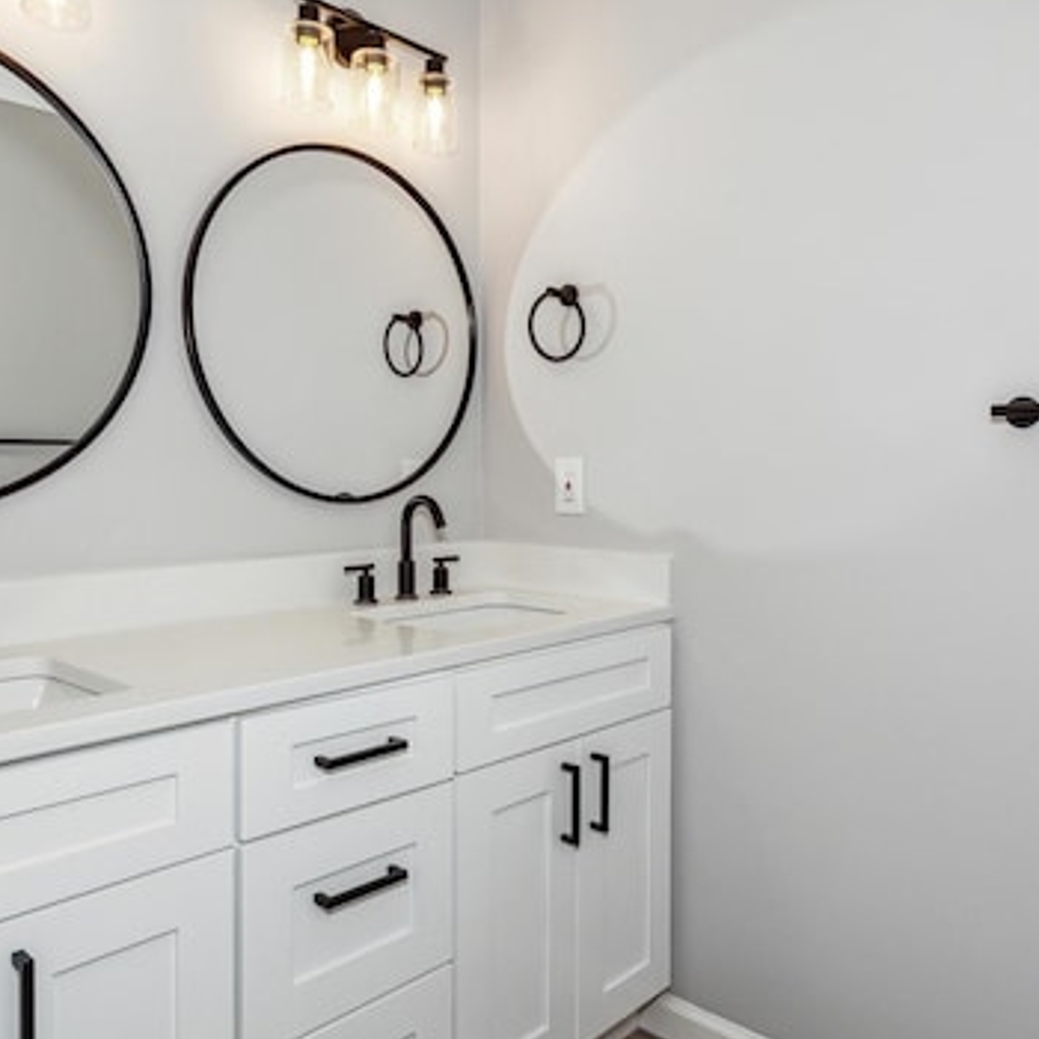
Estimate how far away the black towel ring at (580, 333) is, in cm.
219.7
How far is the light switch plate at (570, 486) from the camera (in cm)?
220.9
